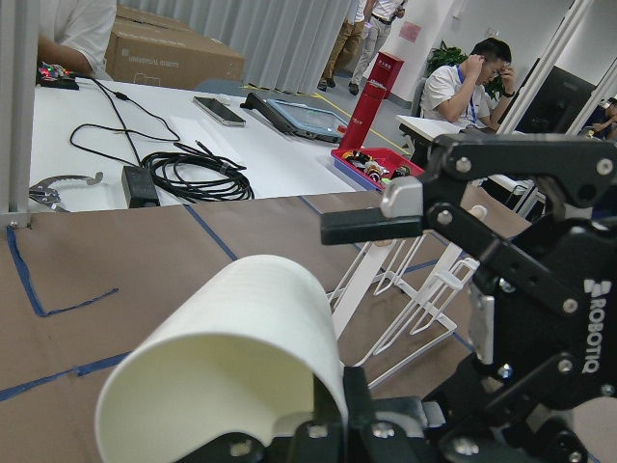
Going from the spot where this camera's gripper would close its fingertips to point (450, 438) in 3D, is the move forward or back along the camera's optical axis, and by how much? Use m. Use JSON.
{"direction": "back", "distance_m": 0.050}

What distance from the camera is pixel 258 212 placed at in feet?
2.436

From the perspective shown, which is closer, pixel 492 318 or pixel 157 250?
pixel 492 318

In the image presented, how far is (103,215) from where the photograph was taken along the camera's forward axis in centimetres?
58.5

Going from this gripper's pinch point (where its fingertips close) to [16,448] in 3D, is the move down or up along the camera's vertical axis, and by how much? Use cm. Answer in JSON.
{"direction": "down", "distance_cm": 10.0}

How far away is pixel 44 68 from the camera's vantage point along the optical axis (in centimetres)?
105.2

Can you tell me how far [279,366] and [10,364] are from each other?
0.307 meters

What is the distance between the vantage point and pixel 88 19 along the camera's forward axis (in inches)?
53.25

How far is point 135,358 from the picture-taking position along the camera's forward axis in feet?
0.453

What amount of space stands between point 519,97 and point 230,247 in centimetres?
92.5

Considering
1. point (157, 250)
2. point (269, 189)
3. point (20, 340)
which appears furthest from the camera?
point (269, 189)

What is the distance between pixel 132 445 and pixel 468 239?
13.5 centimetres

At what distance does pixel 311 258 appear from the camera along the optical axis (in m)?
0.685

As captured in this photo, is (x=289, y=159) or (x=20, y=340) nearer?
(x=20, y=340)

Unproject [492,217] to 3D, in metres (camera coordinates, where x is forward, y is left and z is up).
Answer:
(1.156, -0.468, 0.041)

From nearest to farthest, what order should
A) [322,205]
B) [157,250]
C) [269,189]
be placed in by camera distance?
[157,250] < [322,205] < [269,189]

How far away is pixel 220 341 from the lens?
19.1 cm

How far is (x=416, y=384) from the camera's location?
1.770ft

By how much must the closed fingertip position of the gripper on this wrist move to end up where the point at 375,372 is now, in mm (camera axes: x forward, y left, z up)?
(367, -64, -107)

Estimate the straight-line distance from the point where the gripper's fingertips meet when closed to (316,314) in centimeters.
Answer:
3.0

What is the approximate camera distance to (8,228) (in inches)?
19.26

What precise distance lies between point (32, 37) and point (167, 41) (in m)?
2.641

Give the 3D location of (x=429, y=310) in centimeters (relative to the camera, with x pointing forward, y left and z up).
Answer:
(67.1, -17.8, -11.5)

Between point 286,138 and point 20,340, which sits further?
point 286,138

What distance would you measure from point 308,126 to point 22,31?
1.022 metres

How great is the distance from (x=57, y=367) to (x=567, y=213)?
0.407 metres

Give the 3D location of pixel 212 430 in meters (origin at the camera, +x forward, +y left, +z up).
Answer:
(0.171, 0.037, -0.075)
